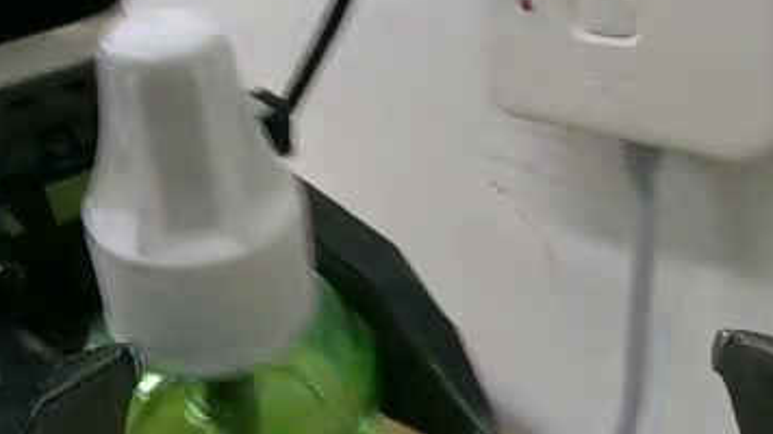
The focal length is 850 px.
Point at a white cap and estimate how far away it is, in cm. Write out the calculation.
Pixel: (196, 224)
Edge pixels: (149, 13), (229, 373)
Span in pixels = √((229 − 149)² + (373 − 13)²) = 369 px
Actual span ≈ 4.7 cm
Distance = focal length × actual span ÷ span in pixels = 850 × 4.7 ÷ 369 = 10.8 cm
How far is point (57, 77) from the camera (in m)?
0.15
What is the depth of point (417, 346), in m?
0.14
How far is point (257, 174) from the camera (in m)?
0.10
